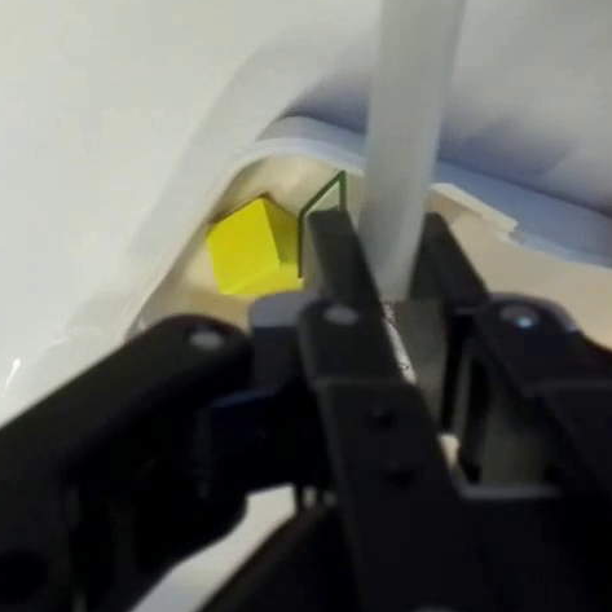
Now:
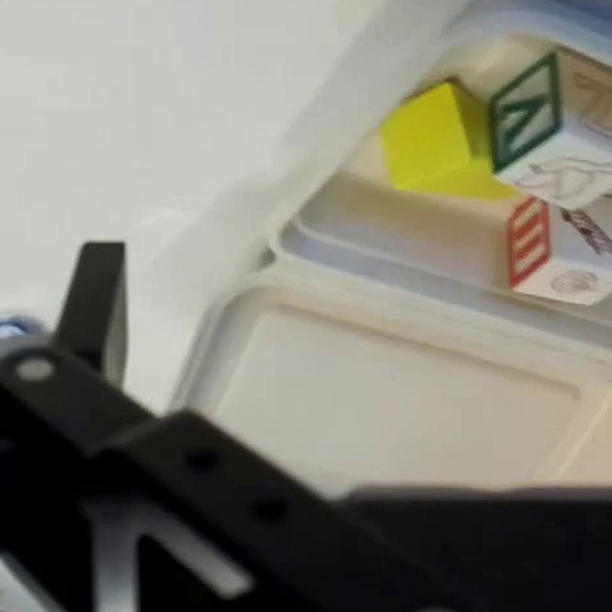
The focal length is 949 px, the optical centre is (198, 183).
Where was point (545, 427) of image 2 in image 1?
hidden
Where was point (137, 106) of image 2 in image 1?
out of view
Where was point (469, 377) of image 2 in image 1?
hidden
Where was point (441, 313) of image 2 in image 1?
hidden
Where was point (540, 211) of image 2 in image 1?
hidden
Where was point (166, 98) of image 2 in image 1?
[19, 221]
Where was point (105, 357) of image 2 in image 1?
on the gripper
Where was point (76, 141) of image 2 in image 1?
out of view
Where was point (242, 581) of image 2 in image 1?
on the gripper
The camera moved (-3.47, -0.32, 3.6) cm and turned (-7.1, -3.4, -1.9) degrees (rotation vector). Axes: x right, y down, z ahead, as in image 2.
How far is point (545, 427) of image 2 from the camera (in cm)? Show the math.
In image 1: hidden, so can't triangulate
Estimated depth ≈ 44.4 cm
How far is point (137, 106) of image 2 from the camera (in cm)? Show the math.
In image 1: out of view, so can't triangulate
Estimated depth ≈ 33.0 cm
